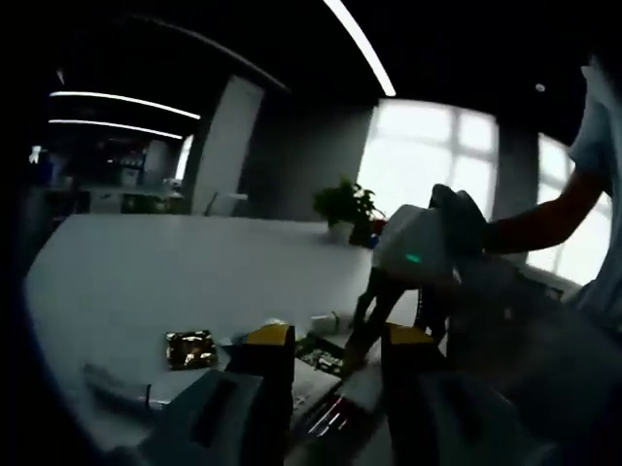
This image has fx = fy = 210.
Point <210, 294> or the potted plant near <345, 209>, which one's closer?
point <210, 294>
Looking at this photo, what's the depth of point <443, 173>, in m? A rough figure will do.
2.06 m
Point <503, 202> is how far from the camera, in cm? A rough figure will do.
174 cm
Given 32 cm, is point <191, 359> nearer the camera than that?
yes
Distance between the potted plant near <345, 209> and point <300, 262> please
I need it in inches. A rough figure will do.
21 in
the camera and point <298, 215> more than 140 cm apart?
yes
